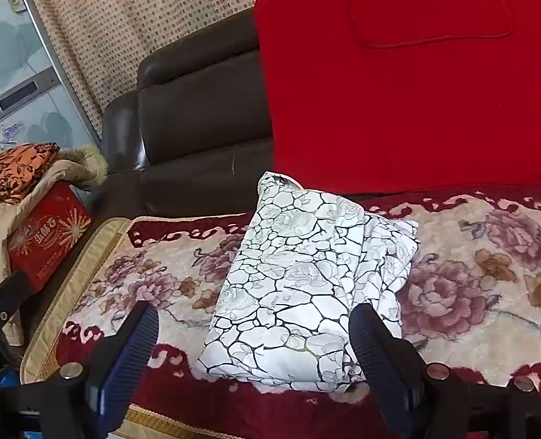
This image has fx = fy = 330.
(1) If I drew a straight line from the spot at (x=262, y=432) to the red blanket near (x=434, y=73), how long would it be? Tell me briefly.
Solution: 685 mm
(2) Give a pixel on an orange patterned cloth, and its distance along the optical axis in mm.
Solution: (x=6, y=173), 590 mm
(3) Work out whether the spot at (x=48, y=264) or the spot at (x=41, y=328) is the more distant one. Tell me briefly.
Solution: It would be the spot at (x=48, y=264).
